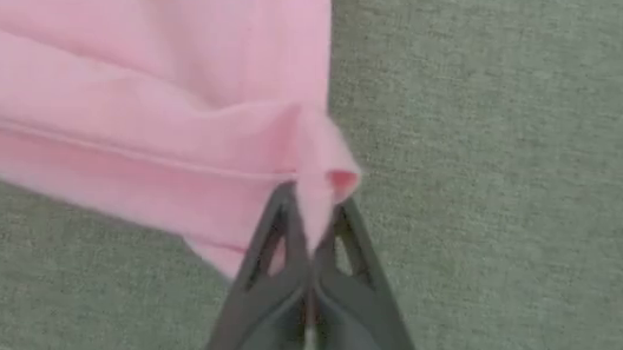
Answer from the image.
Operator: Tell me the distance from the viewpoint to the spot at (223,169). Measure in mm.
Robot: 122 mm
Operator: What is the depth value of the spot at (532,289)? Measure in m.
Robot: 0.159 m
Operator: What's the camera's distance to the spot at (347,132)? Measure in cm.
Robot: 15.7 cm
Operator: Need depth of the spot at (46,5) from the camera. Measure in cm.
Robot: 14.0 cm
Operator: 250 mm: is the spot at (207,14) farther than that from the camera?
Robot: no
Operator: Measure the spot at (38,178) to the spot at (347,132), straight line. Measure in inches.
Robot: 3.0 in
